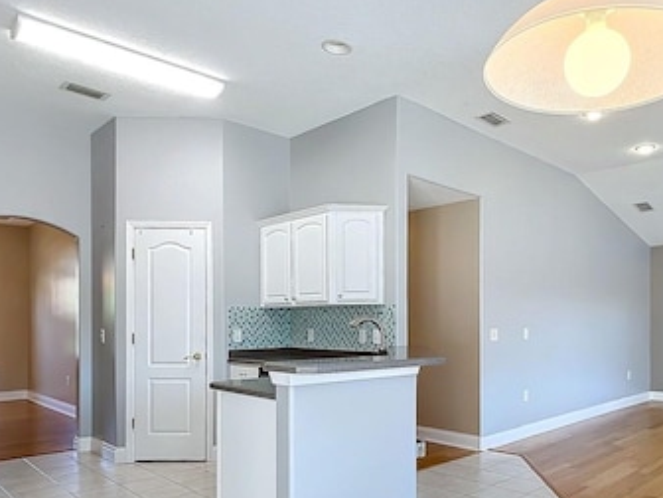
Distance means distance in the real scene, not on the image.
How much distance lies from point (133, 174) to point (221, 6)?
2399mm

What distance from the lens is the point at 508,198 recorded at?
18.4 feet

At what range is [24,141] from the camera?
19.4 feet

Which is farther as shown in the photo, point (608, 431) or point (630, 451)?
point (608, 431)

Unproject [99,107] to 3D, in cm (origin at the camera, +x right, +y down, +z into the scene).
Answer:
(-190, -114, 545)

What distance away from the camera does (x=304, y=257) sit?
16.5ft

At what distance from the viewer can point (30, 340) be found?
385 inches

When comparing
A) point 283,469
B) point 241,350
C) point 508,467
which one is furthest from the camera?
point 241,350

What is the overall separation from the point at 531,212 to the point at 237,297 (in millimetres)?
3151

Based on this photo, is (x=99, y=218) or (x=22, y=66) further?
(x=99, y=218)

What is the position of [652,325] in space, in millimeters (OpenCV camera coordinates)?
(4970, 1148, 7932)

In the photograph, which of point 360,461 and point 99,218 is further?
point 99,218

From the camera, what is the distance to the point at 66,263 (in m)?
8.51

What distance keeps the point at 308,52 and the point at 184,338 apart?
108 inches

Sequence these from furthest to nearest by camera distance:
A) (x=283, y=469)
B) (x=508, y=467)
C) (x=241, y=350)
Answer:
1. (x=241, y=350)
2. (x=508, y=467)
3. (x=283, y=469)

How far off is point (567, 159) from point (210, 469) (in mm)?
4740

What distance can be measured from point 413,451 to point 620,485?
7.06ft

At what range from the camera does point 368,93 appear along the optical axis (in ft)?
15.4

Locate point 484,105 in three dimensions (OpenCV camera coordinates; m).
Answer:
(1.29, -1.16, 4.69)

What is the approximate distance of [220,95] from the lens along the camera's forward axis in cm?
497

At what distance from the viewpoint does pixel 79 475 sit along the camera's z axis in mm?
4806

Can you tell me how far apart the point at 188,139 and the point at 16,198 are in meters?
1.65

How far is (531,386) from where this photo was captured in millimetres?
5626
